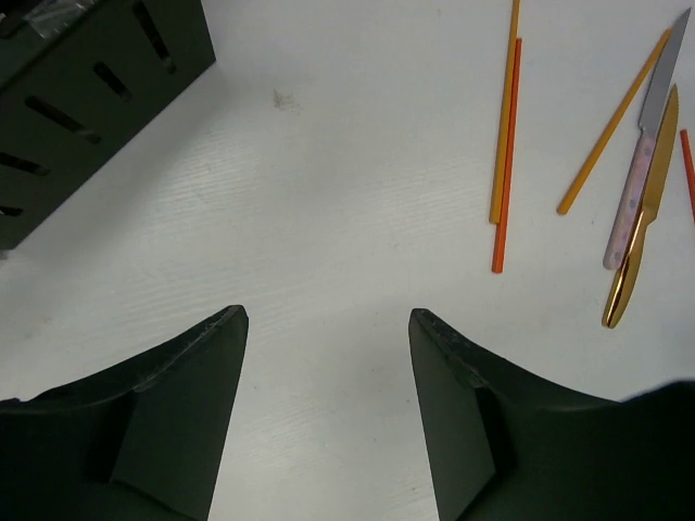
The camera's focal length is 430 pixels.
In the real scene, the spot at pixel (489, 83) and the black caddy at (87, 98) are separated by twenty-eight centimetres, point to point.
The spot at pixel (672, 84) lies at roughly thirty-six centimetres from the camera.
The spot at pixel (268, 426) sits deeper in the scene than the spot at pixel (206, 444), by twenty centimetres.
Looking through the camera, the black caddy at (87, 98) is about twenty-one centimetres away.
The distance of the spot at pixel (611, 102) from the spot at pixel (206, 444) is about forty centimetres.
